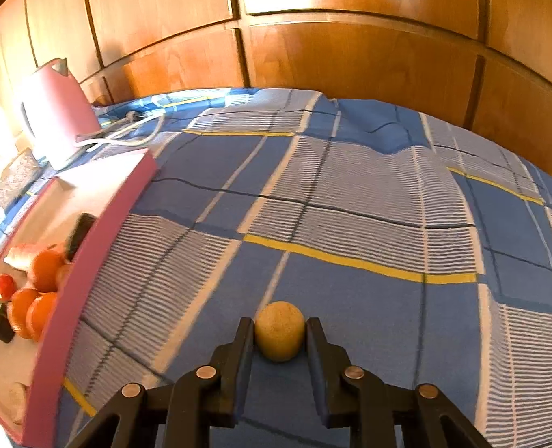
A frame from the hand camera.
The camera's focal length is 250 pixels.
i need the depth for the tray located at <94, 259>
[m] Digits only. 0.158
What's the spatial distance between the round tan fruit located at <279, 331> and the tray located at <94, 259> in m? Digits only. 0.157
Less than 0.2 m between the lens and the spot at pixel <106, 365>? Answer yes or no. Yes.
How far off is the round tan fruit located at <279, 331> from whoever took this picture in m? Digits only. 0.108
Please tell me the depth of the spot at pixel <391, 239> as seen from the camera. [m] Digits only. 0.165
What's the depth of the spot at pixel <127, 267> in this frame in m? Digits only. 0.165
